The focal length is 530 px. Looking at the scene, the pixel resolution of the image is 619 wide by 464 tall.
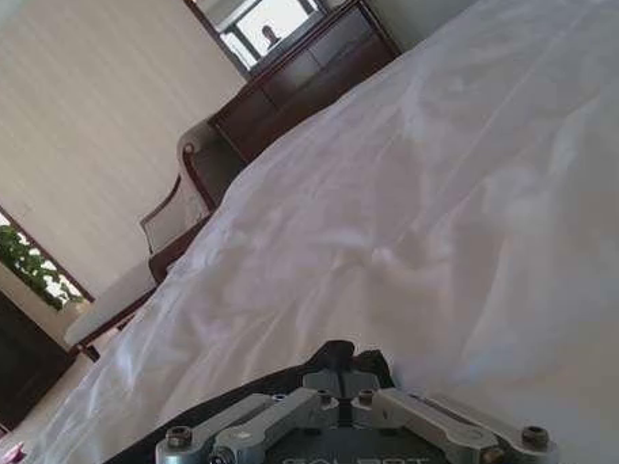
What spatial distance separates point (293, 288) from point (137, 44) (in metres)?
3.585

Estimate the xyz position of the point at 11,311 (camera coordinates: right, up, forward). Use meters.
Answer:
(-2.743, -0.733, 4.853)

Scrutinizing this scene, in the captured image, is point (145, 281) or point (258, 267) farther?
point (145, 281)

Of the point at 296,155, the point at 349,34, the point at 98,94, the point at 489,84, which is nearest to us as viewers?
the point at 489,84

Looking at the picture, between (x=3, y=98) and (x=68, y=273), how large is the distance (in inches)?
58.16

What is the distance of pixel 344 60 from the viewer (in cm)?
305.3

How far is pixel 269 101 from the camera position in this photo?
10.527 ft

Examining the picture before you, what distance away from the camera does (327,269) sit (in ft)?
1.750

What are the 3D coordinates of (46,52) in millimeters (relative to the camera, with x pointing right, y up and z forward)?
(-1845, 1263, 3796)

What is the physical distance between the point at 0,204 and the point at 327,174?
4.383 metres

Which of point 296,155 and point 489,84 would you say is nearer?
point 489,84

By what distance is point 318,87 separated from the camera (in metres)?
3.133

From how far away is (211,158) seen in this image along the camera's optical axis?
131.92 inches

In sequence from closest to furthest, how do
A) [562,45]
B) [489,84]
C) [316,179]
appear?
[562,45] → [489,84] → [316,179]

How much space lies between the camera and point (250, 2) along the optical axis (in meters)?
3.426

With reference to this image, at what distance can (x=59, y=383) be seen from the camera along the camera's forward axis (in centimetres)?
468.1

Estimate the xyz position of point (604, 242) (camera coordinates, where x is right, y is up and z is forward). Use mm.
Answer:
(153, -5, 273)

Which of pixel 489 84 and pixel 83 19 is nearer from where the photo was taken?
pixel 489 84

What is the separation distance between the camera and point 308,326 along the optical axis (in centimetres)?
43.7

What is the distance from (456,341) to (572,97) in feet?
0.964

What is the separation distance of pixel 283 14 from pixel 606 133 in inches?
132.79

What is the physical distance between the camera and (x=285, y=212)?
0.826 metres

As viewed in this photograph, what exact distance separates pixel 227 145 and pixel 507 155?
10.333 feet
